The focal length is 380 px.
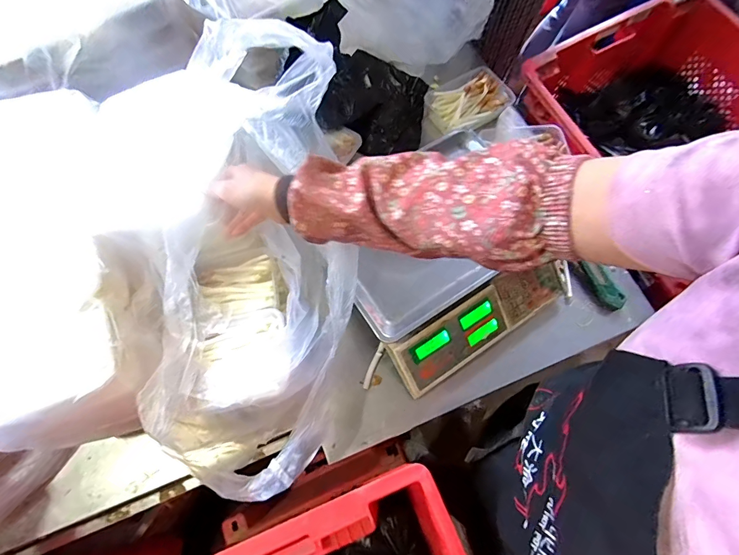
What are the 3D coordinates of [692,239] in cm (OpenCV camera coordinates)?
(19.4, -2.3, 23.0)

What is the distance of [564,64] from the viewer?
2.841 ft

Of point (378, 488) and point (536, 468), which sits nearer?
point (536, 468)

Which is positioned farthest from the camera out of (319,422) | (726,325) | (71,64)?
(71,64)

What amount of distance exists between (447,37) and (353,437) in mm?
773

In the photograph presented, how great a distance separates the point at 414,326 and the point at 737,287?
0.366m

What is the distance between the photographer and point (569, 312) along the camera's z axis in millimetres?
657

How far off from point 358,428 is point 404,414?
74mm

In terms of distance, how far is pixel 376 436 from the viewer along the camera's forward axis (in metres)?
0.580

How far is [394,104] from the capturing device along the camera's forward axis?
773 millimetres

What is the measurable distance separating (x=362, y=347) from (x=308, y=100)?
1.223 ft

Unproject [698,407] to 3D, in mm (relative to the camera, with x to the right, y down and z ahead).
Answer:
(183, 72, 212)

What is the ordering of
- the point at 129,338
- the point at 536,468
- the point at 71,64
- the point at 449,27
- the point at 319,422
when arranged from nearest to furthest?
the point at 536,468 → the point at 129,338 → the point at 319,422 → the point at 71,64 → the point at 449,27

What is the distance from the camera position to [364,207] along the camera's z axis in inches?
14.55

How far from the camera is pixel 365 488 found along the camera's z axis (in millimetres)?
482

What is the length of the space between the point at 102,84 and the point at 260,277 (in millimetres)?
416

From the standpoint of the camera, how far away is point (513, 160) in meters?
0.316

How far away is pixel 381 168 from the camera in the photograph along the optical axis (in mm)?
371

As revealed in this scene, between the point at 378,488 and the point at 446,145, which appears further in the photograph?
the point at 446,145

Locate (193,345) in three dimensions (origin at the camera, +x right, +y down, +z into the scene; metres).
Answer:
(-0.226, 0.088, 0.492)

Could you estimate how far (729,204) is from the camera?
0.690 ft

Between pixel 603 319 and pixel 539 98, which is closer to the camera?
pixel 603 319

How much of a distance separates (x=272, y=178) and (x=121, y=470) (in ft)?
1.620
